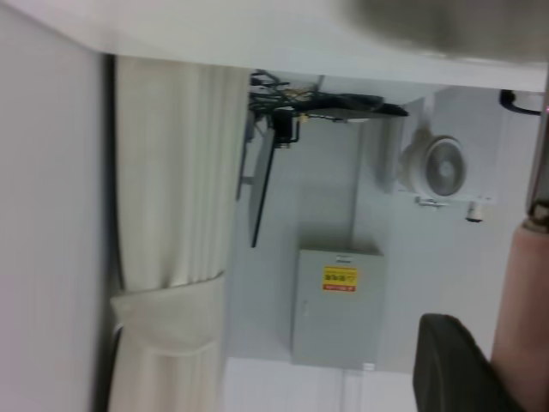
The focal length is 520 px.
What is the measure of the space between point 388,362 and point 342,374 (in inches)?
11.77

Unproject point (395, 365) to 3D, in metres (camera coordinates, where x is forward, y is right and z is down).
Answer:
(3.327, 0.792, 0.982)

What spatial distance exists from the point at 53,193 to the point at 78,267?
130 millimetres

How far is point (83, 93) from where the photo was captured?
64.5 cm

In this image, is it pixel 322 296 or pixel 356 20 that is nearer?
pixel 356 20

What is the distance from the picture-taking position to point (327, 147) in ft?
10.227

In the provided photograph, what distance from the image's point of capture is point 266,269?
3269 mm

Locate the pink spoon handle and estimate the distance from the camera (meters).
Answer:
(525, 318), 0.108 meters

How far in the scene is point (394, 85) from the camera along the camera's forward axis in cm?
128.3

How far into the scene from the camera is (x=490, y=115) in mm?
2850

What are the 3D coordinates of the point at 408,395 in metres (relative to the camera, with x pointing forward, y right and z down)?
(3.362, 0.886, 1.182)

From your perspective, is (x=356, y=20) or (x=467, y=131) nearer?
(x=356, y=20)

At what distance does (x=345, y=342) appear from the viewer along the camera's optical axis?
10.829ft

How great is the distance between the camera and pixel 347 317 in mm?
3269

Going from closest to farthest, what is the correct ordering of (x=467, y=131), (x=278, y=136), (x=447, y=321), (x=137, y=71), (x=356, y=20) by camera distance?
(x=447, y=321) → (x=356, y=20) → (x=137, y=71) → (x=278, y=136) → (x=467, y=131)

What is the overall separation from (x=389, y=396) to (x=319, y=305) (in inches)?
30.01

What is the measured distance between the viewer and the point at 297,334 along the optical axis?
3305mm

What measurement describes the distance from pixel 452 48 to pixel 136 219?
1.540ft
